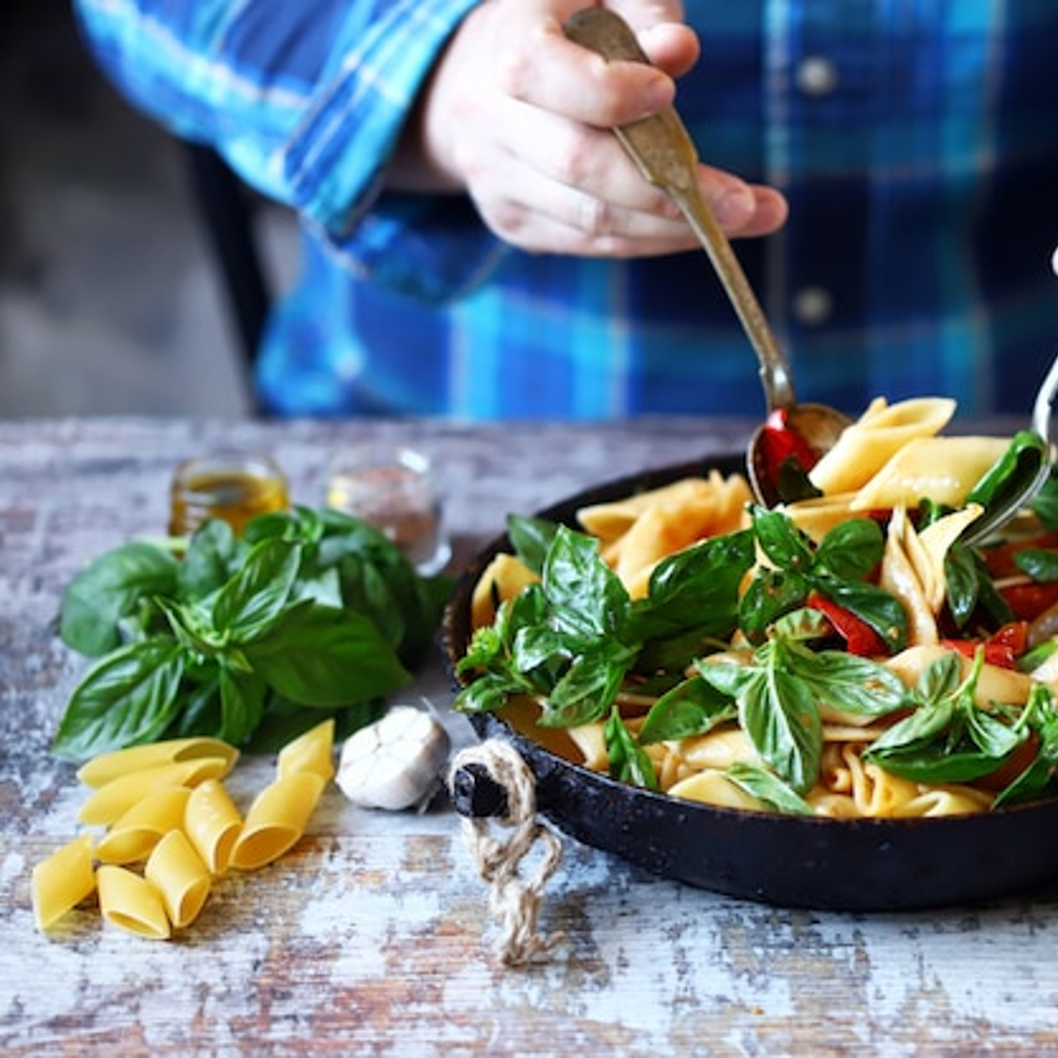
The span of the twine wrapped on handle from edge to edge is 2.6 centimetres.
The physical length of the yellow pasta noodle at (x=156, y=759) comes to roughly 5.2 centimetres.
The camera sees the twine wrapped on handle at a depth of 90.1 centimetres.
